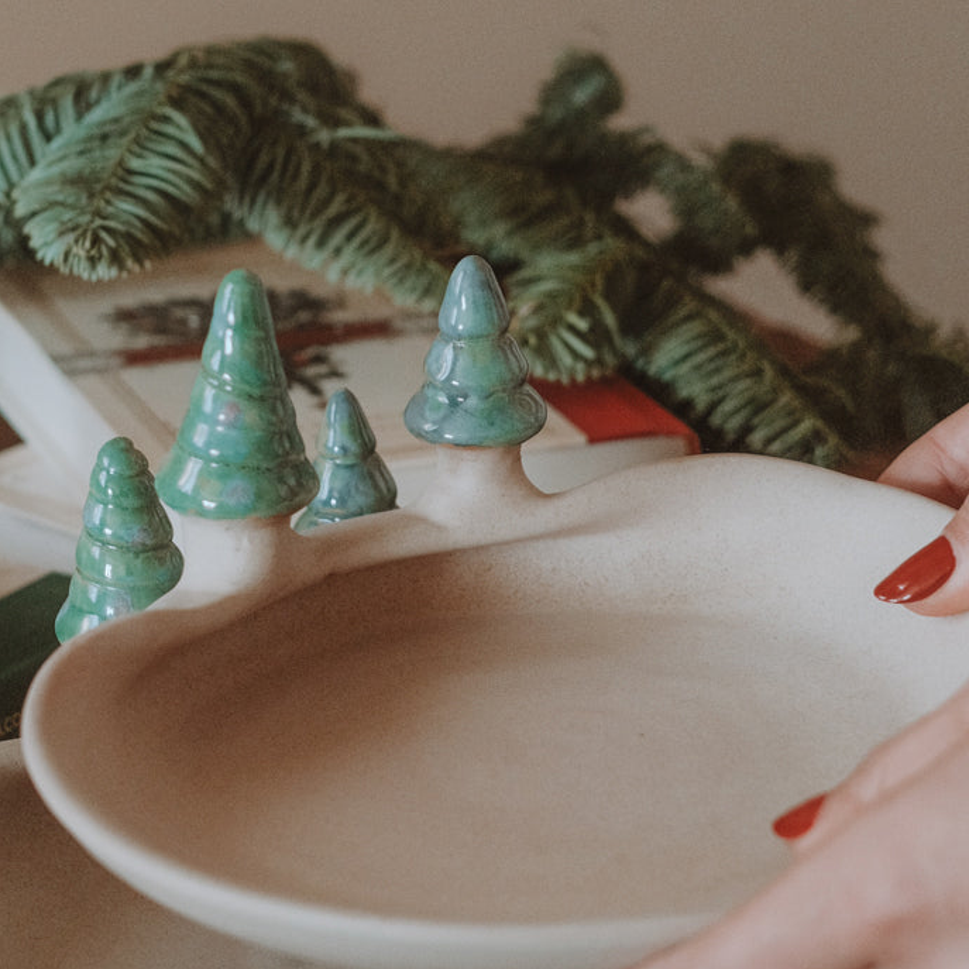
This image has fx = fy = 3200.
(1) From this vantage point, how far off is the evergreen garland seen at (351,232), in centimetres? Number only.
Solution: 98.9
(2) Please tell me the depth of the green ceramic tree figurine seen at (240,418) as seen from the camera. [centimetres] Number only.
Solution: 67.2
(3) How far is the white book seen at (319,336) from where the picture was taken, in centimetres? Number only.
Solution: 103.5
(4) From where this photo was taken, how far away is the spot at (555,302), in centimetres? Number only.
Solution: 95.9
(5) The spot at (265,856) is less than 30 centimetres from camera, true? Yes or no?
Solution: No.
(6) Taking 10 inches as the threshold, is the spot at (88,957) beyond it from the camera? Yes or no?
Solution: Yes.
